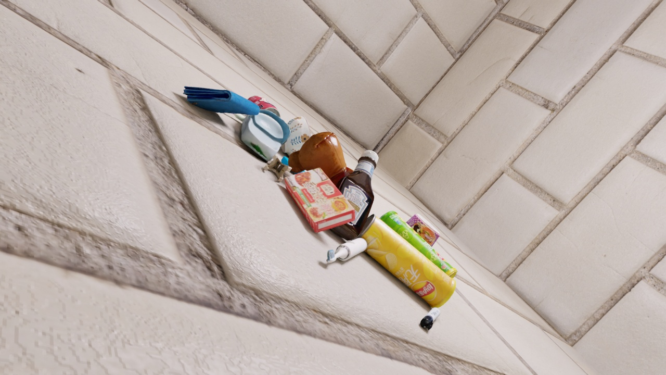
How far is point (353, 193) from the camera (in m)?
0.900
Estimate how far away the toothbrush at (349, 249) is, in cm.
78.7
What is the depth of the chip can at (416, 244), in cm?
114.0
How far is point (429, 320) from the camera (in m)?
0.830
